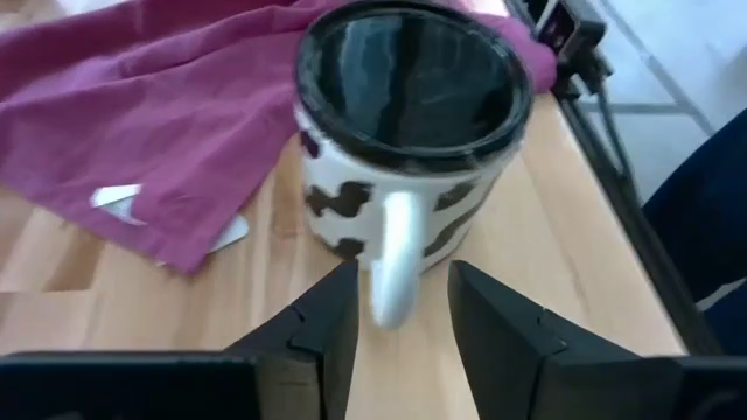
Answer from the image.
* **the black-and-white mug seen at (x=424, y=62) target offset from the fingertips:** right 1.1 cm / up 6.1 cm / forward 8.8 cm
